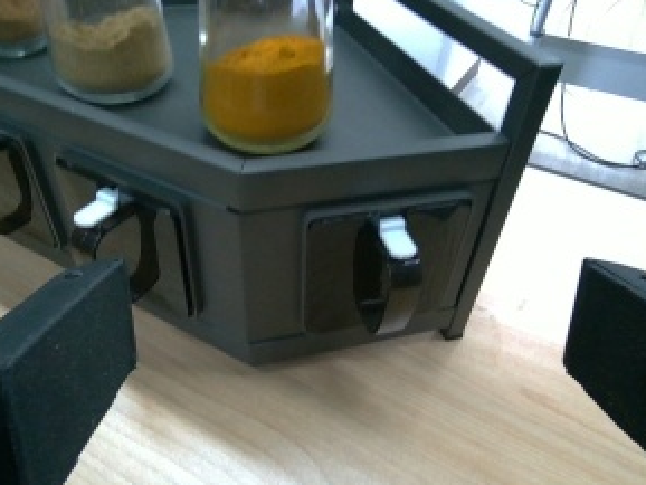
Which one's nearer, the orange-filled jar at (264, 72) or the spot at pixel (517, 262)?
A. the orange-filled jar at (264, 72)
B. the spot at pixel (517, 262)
A
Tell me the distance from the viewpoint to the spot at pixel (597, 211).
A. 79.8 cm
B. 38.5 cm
B
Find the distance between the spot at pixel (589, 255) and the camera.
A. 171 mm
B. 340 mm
B
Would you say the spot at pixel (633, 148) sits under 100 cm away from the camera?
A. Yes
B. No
B
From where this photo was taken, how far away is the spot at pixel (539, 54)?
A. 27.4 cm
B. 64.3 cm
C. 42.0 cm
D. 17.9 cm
D
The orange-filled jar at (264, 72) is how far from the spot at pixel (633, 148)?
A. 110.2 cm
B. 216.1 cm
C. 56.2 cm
B
